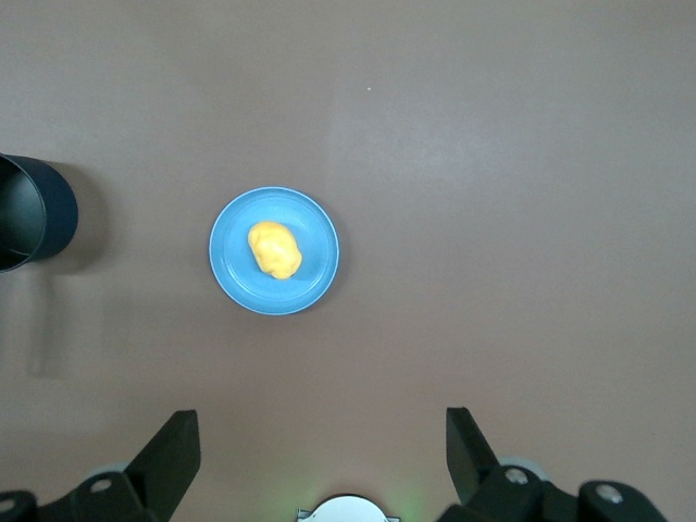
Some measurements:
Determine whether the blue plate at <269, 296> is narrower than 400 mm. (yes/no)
yes

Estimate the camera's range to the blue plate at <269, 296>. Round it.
~67 cm

